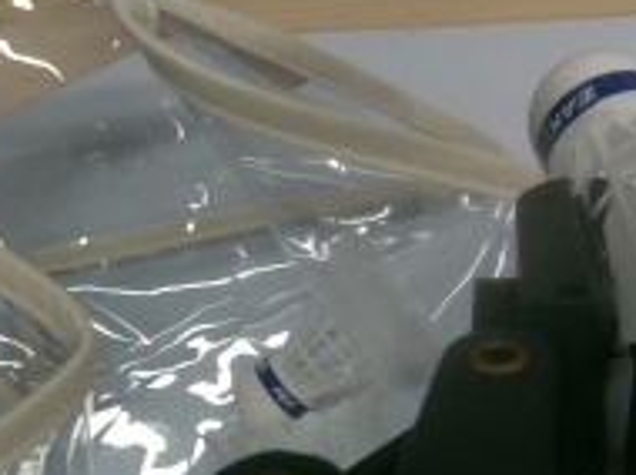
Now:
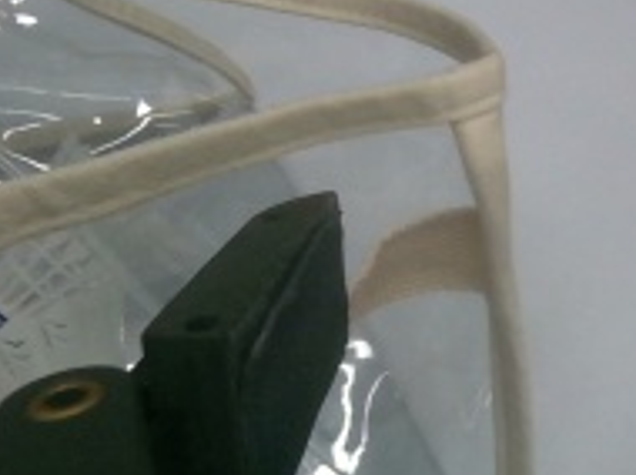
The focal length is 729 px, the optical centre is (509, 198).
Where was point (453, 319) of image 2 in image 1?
out of view
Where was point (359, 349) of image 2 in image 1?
hidden
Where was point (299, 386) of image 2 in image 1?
on the gripper
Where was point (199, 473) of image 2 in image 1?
on the gripper
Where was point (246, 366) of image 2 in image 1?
on the gripper
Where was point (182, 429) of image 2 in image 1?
on the gripper
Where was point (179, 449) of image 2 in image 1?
on the gripper
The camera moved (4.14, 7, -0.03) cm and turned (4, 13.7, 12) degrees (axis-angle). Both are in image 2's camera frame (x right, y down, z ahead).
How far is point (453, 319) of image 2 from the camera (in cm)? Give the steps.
Same point in image 1: out of view, so can't triangulate
Estimated depth ~ 32.2 cm
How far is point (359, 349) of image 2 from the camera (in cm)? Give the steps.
Same point in image 1: hidden, so can't triangulate
Estimated depth ~ 29.9 cm
